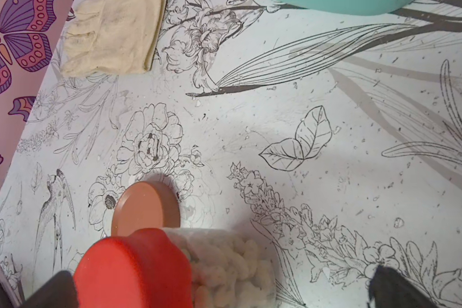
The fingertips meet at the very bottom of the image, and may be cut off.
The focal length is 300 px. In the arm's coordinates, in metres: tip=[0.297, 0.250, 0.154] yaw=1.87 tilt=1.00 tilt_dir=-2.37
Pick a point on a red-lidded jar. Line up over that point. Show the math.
Red-lidded jar: pixel (174, 288)
Spot straight below the gripper: (350, 268)
Error right in the picture ≈ -0.052 m
Error up in the picture ≈ -0.007 m
Picture right, in the arm's axes = (cos(yaw), sin(yaw)) = (cos(1.87), sin(1.87)) = (-0.295, 0.956)
Picture up, in the arm's axes = (-sin(yaw), cos(yaw)) = (-0.956, -0.295)
Move = error right * picture right + error up * picture up = -0.052 * (-0.295, 0.956) + (-0.007) * (-0.956, -0.295) = (0.022, -0.048) m
New position = tip + move = (0.297, 0.250) + (0.022, -0.048) = (0.319, 0.202) m
Distance to move = sqrt(0.022^2 + (-0.048)^2) = 0.053 m
Lined up before the move (within 0.02 m)? 0.053 >= 0.02, so no
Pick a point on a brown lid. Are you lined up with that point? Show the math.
Brown lid: pixel (147, 208)
Spot straight below the gripper: (350, 268)
Error right in the picture ≈ -0.183 m
Error up in the picture ≈ 0.045 m
Picture right, in the arm's axes = (cos(yaw), sin(yaw)) = (cos(1.87), sin(1.87)) = (-0.295, 0.956)
Picture up, in the arm's axes = (-sin(yaw), cos(yaw)) = (-0.956, -0.295)
Move = error right * picture right + error up * picture up = -0.183 * (-0.295, 0.956) + 0.045 * (-0.956, -0.295) = (0.011, -0.188) m
New position = tip + move = (0.297, 0.250) + (0.011, -0.188) = (0.308, 0.062) m
Distance to move = sqrt(0.011^2 + (-0.188)^2) = 0.188 m
Lined up (within 0.02 m)? 0.188 >= 0.02, so no
